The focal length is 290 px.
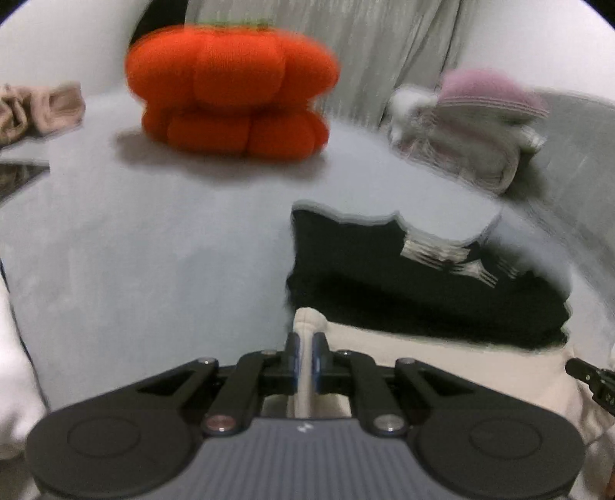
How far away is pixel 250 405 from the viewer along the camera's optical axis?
69mm

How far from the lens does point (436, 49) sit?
1.532 m

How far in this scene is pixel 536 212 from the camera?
73.6cm

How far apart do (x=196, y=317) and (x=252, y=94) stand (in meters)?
0.291

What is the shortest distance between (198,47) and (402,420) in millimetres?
408

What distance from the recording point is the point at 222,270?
0.692 ft

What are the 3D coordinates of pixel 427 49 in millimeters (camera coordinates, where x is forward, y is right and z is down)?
(1548, 921, -1674)

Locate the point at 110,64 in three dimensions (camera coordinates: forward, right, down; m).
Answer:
(1.214, -1.307, -1.397)

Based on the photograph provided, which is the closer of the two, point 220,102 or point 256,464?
point 256,464

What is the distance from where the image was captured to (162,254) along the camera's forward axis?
0.204 meters

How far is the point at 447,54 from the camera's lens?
5.071ft

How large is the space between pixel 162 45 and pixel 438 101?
816mm

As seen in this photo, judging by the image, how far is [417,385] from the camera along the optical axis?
3.07 inches

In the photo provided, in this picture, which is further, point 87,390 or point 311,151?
point 311,151

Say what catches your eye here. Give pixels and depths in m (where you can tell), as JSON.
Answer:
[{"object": "crumpled beige cloth", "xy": [42, 108]}, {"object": "pink-and-white plush", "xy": [473, 127], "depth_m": 0.764}, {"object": "cream garment", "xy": [442, 354], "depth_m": 0.188}, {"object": "orange pumpkin plush", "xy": [231, 89], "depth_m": 0.296}, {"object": "grey sofa seat", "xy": [154, 250], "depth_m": 0.205}]

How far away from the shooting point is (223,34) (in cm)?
27.8

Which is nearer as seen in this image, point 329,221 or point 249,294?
point 249,294
